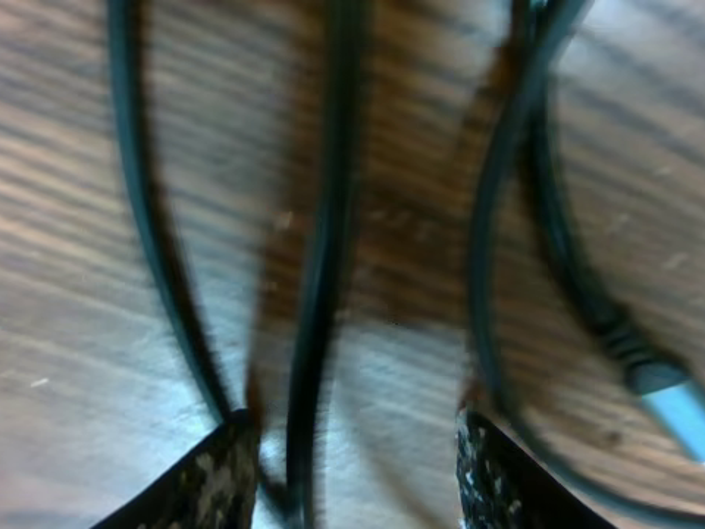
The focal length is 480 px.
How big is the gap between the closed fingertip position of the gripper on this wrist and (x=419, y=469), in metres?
0.02

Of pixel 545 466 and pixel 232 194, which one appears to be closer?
pixel 232 194

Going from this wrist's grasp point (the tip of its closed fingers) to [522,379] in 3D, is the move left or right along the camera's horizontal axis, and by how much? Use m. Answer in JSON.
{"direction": "right", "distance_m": 0.031}

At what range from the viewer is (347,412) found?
0.10 m

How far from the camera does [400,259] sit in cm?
8.0

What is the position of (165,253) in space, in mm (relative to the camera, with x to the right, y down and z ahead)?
(-32, -2, 81)

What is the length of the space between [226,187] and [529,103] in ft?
0.15

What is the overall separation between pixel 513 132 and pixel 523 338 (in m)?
0.04

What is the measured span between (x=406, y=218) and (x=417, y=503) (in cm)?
6.8

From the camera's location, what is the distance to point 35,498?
4.32 inches

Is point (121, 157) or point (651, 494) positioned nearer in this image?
point (121, 157)

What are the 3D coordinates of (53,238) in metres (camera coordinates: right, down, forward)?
(-0.051, -0.004, 0.081)

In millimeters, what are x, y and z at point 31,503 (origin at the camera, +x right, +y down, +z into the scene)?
(-74, 55, 110)

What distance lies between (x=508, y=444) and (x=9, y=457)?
105 mm

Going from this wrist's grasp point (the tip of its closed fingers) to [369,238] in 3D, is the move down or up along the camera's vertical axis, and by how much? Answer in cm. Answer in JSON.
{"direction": "up", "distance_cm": 3.8}

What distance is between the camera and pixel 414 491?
10.5 centimetres

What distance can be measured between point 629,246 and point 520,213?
1.9cm

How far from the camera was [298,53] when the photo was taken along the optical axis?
0.07m

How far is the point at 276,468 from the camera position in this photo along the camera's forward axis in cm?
10.3

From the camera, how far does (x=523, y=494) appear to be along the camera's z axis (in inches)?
2.41

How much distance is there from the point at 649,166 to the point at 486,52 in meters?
0.03

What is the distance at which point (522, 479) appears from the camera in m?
0.07

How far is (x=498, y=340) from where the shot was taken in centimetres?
8.6

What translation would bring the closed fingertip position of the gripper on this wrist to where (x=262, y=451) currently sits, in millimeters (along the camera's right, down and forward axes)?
(-20, 6, 6)
